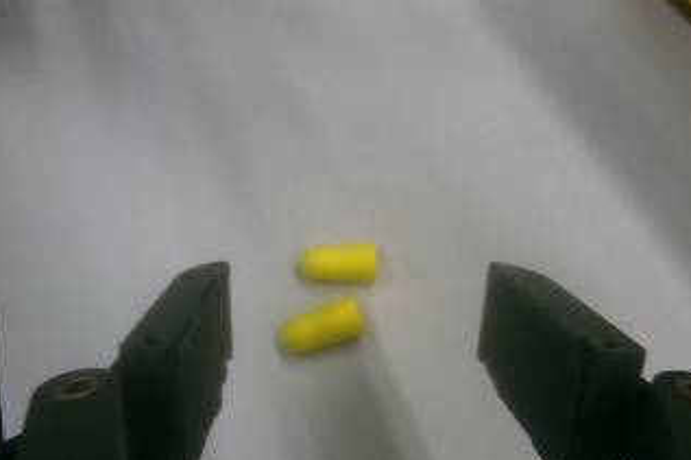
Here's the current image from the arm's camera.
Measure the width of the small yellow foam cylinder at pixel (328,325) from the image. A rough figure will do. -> 0.01 metres
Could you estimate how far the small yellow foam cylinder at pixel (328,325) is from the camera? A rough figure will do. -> 0.14 metres
